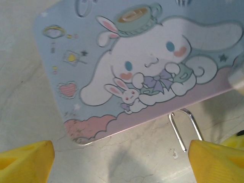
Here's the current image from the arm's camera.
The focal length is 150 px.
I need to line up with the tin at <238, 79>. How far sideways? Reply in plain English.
2.2 inches to the right, approximately.
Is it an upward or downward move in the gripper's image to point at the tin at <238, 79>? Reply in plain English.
Needs to go up.
